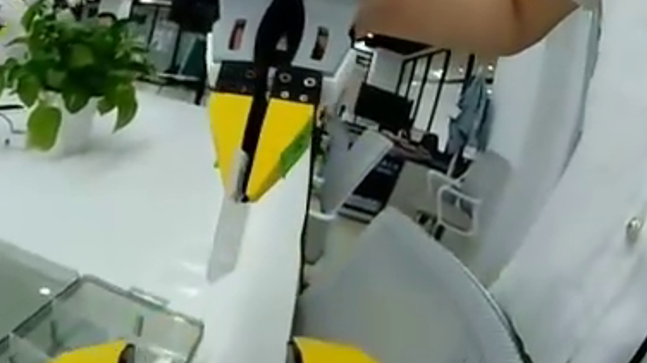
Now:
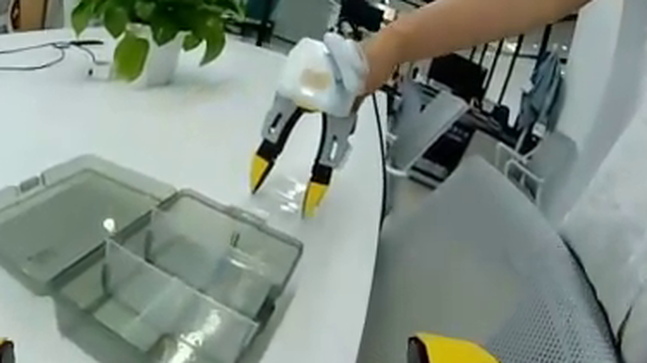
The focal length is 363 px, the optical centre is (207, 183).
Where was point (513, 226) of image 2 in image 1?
[431, 280]
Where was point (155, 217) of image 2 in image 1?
[56, 307]
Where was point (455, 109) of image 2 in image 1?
[382, 145]
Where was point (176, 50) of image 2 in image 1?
[89, 116]
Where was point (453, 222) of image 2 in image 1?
[369, 280]
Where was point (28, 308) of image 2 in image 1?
out of view
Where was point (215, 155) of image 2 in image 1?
[127, 227]
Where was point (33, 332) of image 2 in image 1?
out of view
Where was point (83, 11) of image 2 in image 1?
out of view
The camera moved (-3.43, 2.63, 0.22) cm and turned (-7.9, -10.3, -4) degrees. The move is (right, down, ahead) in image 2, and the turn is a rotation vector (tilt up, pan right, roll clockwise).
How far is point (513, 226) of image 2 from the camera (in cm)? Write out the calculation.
Same point in image 1: (431, 280)
Lens distortion: too large to triangulate
Depth ≈ 22.5 cm
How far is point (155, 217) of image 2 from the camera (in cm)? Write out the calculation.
Same point in image 1: (56, 307)
Lens distortion: too large to triangulate
Depth ≈ 28.7 cm
